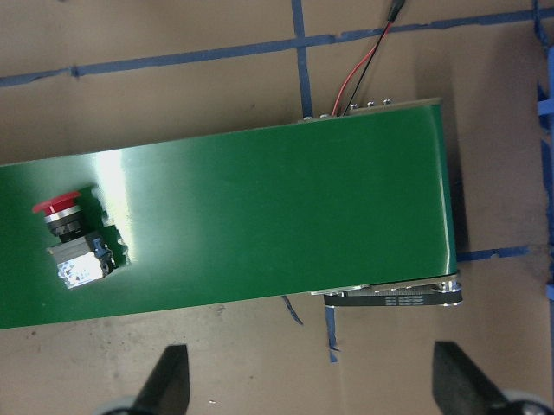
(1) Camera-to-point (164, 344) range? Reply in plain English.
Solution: Somewhere near 44.7 cm.
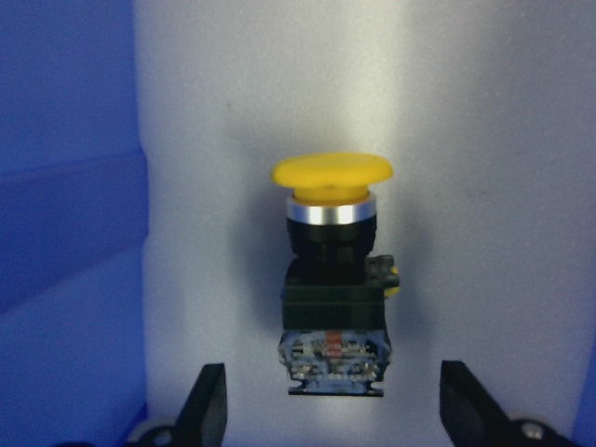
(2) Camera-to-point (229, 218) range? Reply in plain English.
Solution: Somewhere near 16.6 cm.
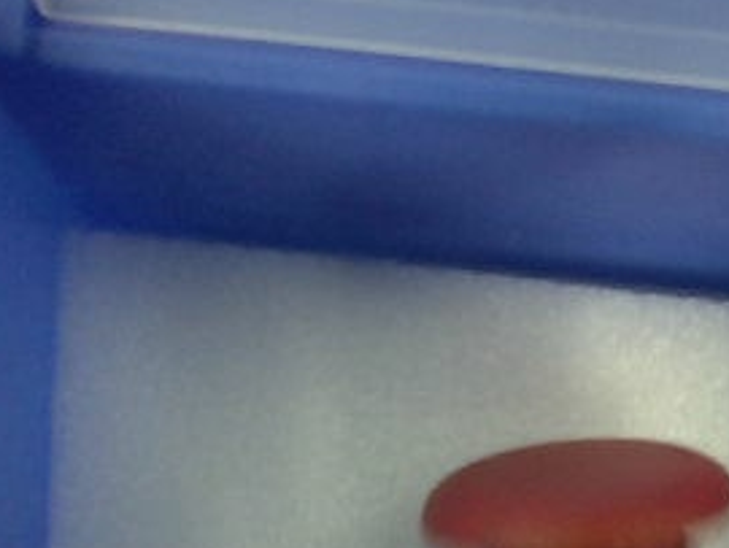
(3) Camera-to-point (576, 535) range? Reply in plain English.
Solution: Somewhere near 14.0 cm.
